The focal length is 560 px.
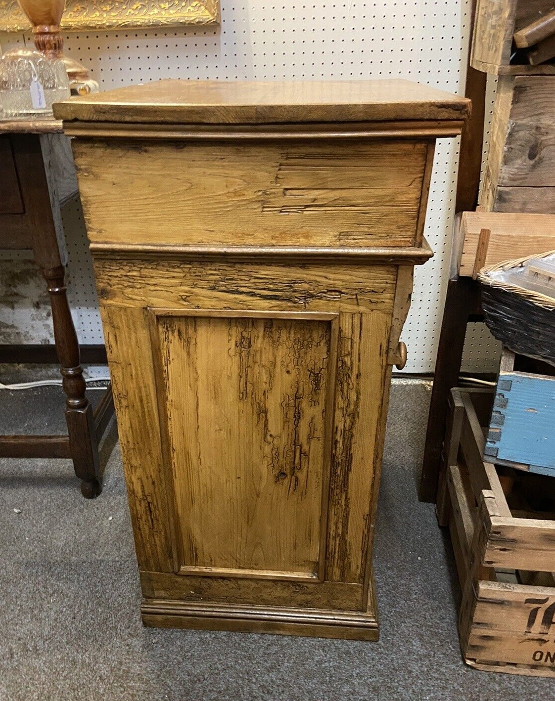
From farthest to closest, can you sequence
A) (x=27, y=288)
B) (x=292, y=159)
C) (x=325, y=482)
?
1. (x=27, y=288)
2. (x=325, y=482)
3. (x=292, y=159)

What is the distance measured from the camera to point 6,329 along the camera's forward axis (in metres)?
1.90

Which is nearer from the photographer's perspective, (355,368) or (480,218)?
(355,368)

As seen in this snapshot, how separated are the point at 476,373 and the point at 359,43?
3.47 feet

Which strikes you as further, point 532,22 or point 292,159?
point 532,22

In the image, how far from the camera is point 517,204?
111 centimetres

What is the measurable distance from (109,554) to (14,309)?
0.98 metres

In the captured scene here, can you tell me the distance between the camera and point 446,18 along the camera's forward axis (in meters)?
1.43

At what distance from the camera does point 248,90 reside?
91cm

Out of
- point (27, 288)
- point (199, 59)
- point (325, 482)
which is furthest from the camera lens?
point (27, 288)

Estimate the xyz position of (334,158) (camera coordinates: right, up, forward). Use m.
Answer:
(0.07, 0.25, 0.73)

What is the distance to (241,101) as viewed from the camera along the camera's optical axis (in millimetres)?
739

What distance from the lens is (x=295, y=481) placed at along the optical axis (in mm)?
969

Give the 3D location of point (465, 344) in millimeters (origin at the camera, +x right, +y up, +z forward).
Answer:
(608, 18, 1806)

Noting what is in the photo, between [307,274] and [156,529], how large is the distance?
56 cm

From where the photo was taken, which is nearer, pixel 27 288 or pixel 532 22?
pixel 532 22

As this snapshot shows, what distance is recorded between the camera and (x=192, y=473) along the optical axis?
0.98 meters

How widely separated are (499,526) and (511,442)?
160mm

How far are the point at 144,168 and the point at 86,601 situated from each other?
90cm

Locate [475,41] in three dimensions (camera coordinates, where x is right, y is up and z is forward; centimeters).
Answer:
(46, 72, 130)

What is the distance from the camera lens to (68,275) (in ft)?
5.88

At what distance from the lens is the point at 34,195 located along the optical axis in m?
1.12

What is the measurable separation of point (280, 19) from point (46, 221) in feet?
2.69
